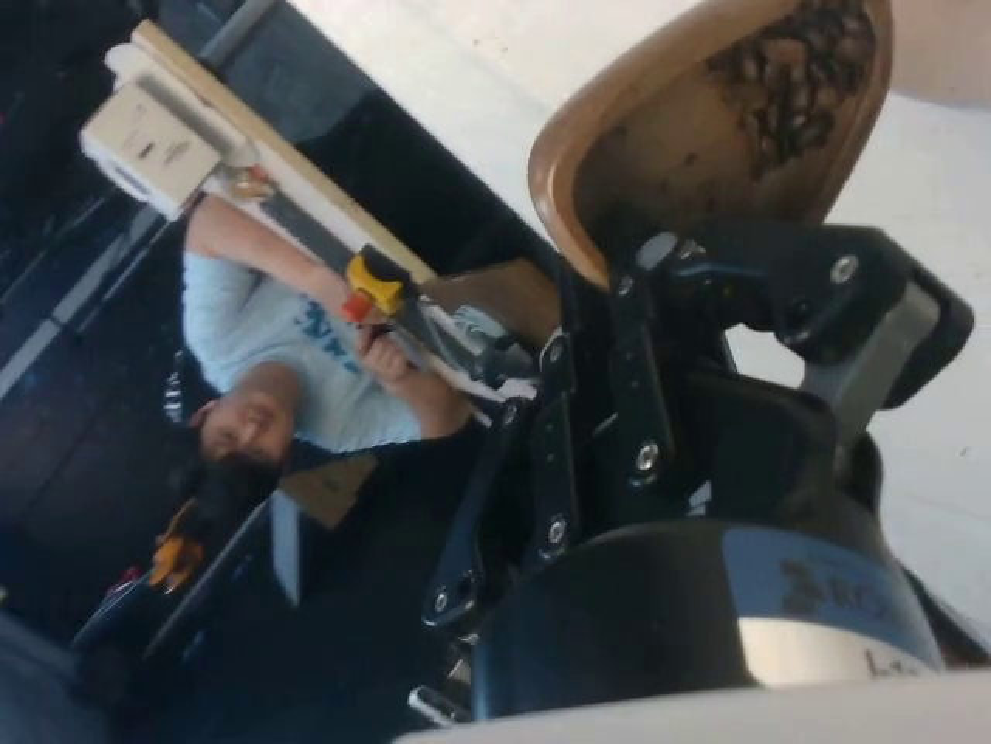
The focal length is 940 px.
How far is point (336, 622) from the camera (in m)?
3.169
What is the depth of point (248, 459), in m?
1.767
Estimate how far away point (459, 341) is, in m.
1.422
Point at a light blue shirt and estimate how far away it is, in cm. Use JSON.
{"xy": [245, 318], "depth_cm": 185.9}
